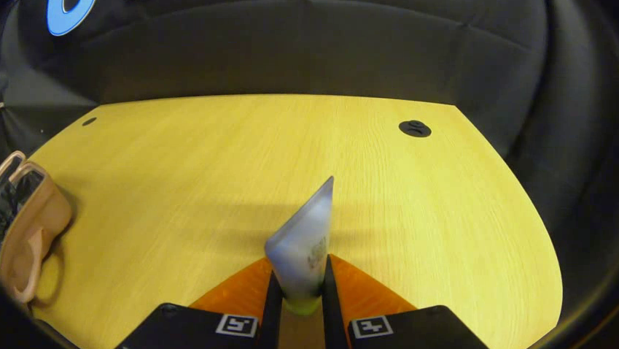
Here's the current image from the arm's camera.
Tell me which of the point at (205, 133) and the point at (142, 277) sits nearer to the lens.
The point at (142, 277) is the nearer one.
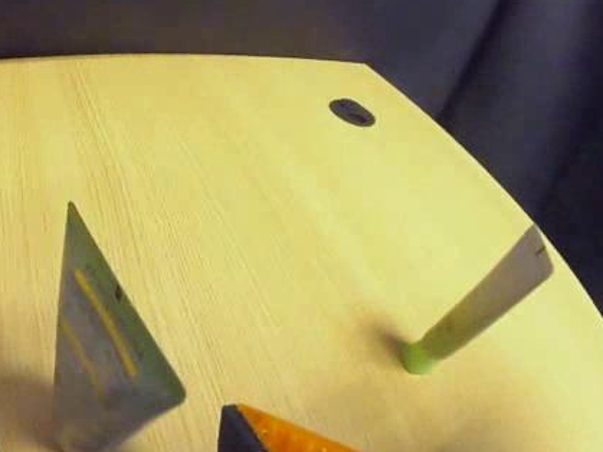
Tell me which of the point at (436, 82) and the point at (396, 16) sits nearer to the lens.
The point at (396, 16) is the nearer one.
